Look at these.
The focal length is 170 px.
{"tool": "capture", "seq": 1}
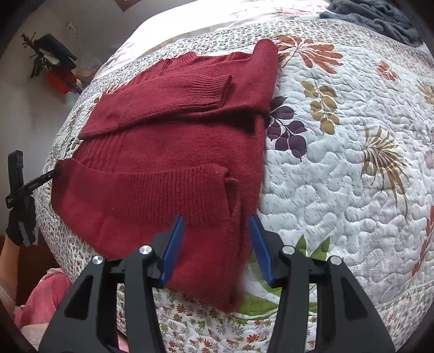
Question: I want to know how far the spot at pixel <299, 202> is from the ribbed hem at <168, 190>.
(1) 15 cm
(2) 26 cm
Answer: 1

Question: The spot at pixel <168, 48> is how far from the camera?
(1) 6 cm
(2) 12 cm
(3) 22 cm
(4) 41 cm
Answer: 4

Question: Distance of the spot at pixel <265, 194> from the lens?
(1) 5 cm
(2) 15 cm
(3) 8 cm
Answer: 2

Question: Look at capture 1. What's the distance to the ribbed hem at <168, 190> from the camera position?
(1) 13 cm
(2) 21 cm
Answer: 2

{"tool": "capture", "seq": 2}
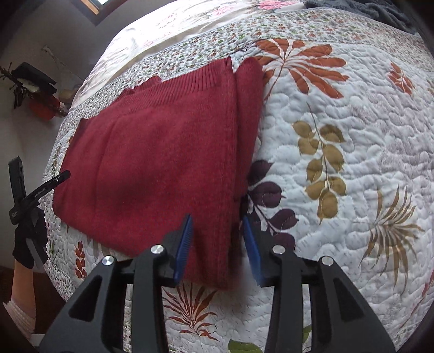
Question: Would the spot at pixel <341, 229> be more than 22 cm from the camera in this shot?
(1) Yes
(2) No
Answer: 2

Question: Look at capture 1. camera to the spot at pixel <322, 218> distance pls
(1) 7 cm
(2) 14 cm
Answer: 2

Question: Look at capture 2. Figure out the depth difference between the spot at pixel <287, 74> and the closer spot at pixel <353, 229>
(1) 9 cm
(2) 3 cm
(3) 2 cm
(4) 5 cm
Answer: 4

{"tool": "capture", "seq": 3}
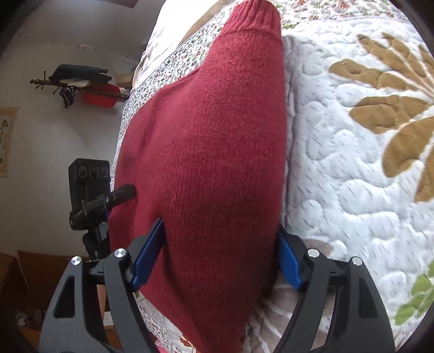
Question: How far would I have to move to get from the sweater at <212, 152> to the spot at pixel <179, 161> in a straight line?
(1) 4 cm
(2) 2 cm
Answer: 2

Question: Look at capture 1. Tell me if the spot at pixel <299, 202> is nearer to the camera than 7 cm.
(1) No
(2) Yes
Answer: 1

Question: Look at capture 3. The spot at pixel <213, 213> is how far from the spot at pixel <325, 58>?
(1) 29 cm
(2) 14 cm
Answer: 2

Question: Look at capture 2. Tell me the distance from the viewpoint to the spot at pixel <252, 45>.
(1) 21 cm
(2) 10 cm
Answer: 1

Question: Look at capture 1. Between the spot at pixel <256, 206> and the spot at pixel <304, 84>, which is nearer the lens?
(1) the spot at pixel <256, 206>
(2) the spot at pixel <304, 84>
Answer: 1

